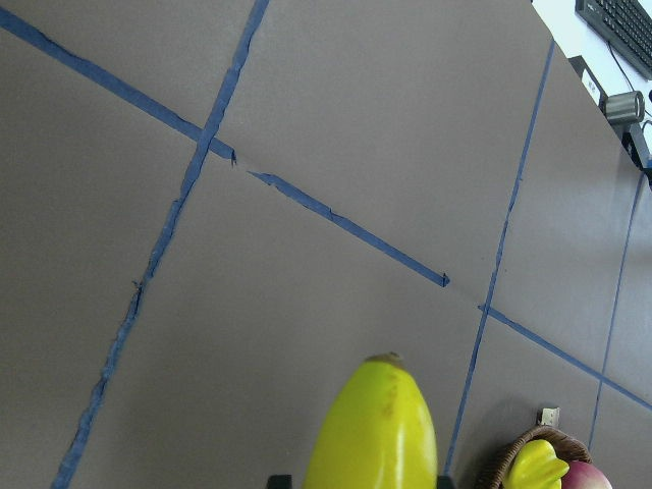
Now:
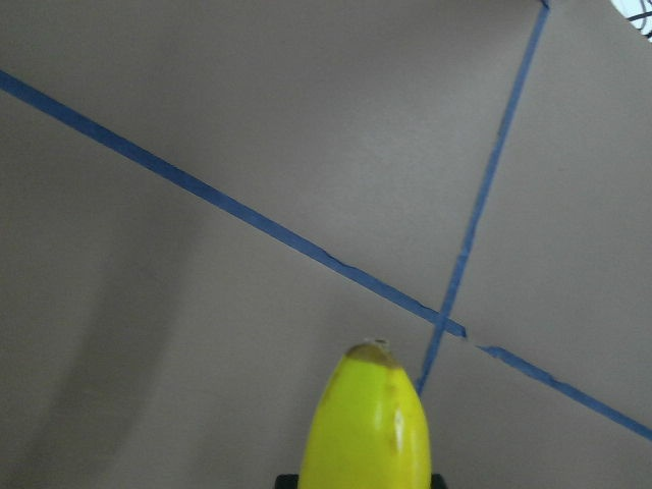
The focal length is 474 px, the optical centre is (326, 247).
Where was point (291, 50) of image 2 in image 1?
out of view
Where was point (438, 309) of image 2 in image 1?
[202, 125]
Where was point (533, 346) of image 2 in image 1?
[312, 179]
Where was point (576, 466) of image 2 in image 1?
[353, 297]
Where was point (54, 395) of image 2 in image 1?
out of view
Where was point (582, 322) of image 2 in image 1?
[363, 160]
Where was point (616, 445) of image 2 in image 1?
[393, 279]
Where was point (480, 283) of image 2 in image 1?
[253, 104]
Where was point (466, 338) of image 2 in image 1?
[235, 162]
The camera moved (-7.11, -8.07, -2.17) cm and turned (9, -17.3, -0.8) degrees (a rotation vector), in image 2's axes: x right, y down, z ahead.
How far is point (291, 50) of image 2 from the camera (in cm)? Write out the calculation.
In image 1: out of view, so can't triangulate
Estimated depth ≈ 34.6 cm
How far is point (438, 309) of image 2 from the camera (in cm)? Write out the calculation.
In image 1: (202, 125)
Lens distortion: small
Corrected for the turn = (202, 125) rotated by (-9, 17.3, 0.8) degrees = (351, 204)
Disparity in y = 204 - 309 = -105 px
Pixels from centre = 204 - 247 = -43 px
Depth = (focal length × move down - pixels from centre × move ahead) / disparity = (474 × (-8.07) - (-43) × (-2.17)) / (-105) = (-3825.18 - 93.31) / (-105) = -3918.49 / (-105) = 37.3 cm
